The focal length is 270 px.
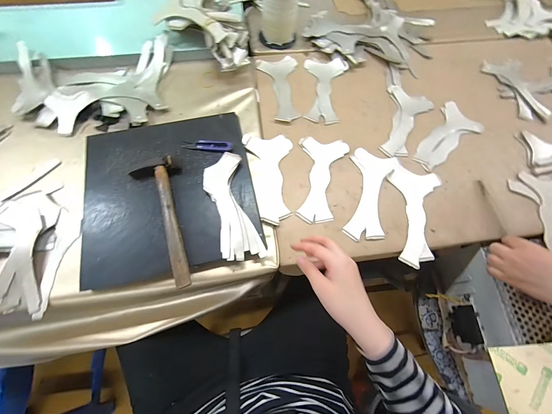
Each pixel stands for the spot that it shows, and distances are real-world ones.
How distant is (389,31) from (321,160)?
1.359 feet

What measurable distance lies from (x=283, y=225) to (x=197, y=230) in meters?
0.155

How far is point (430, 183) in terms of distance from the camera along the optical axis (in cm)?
52.9

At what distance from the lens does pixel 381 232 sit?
48.6 centimetres

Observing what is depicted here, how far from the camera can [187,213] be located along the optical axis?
47.1 cm

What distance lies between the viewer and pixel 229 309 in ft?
3.327

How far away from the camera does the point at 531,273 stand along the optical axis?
0.389 metres

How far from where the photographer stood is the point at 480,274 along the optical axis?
0.512 m

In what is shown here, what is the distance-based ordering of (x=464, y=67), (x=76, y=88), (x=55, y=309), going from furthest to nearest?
(x=464, y=67) > (x=76, y=88) > (x=55, y=309)

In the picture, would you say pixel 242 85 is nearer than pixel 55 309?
No

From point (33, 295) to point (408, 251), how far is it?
0.631 metres

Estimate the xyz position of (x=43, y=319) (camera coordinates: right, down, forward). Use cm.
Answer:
(-37.2, 18.1, 42.6)

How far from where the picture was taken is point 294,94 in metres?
0.611

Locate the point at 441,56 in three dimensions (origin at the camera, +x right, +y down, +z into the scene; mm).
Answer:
(414, -376, 667)

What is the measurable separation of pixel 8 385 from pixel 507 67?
1.367m

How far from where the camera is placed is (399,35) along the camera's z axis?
669 millimetres

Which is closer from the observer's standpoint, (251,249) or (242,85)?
(251,249)

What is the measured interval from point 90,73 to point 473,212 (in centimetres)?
84.4

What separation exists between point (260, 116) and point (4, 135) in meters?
0.507

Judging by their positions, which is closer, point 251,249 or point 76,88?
point 251,249

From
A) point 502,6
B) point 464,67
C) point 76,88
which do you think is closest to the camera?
point 76,88

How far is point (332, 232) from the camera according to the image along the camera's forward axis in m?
0.488

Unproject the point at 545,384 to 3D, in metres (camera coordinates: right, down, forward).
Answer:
(0.420, 0.277, 0.416)
